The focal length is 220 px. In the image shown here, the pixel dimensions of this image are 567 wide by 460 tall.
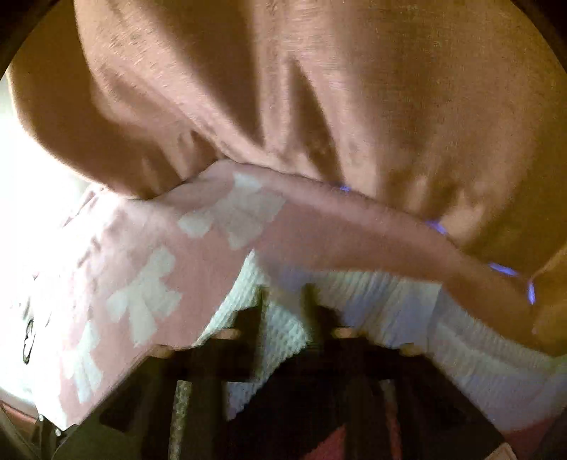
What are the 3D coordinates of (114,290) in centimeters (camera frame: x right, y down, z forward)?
(-20.6, 6.7, 20.6)

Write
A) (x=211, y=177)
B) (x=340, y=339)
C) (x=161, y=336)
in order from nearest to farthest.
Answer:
(x=340, y=339) → (x=161, y=336) → (x=211, y=177)

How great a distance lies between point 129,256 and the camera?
23.2 centimetres

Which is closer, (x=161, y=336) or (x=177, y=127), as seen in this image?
(x=161, y=336)

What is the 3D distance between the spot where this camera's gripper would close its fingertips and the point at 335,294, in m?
0.04

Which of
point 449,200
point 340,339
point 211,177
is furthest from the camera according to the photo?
point 211,177

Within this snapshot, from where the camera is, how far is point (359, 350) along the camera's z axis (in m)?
0.07

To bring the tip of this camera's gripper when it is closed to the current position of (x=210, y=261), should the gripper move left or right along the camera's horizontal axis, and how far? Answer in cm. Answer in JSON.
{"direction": "left", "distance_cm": 7.0}

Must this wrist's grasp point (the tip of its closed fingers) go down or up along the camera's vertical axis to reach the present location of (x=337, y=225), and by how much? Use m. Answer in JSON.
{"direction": "up", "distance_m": 0.045}

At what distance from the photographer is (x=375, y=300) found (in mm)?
140

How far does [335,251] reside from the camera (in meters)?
0.17

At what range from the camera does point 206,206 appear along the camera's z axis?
9.80 inches

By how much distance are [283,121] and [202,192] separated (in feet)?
0.53

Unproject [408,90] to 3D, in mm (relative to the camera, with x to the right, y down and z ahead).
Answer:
(61, -71, 76)

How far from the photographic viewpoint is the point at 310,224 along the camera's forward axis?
196 mm

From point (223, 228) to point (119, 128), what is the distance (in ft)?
0.67

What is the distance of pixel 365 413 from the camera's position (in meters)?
0.04

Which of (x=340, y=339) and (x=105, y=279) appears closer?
(x=340, y=339)

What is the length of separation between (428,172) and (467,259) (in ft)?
0.31

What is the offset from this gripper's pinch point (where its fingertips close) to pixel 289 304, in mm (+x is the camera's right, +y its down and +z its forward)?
(4, 12, 22)

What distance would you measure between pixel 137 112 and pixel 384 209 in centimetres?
28.4

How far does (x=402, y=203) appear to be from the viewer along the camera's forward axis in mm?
161

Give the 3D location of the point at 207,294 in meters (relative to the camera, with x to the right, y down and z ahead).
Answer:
(-0.066, 0.052, 0.180)

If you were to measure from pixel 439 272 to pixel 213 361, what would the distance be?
169 millimetres

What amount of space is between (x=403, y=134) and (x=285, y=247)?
12.9 cm

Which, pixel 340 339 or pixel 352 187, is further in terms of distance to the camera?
pixel 352 187

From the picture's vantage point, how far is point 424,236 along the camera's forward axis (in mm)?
159
